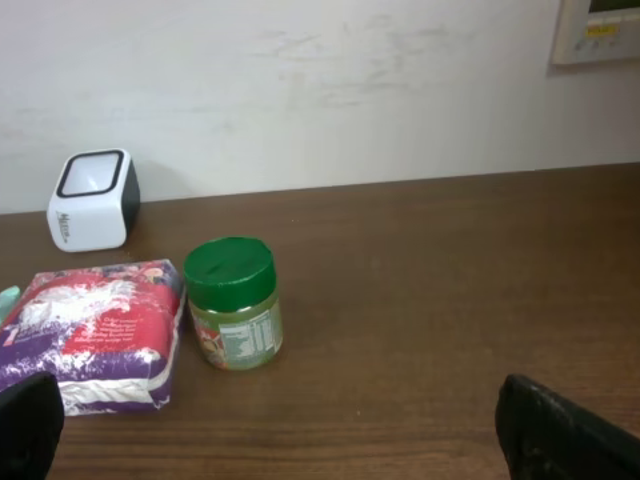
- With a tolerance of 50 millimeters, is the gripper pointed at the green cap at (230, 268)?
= nope
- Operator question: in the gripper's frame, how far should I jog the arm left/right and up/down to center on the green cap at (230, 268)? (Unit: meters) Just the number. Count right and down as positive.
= [-0.033, 0.075]
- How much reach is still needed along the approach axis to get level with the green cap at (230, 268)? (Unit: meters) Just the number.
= 0.197
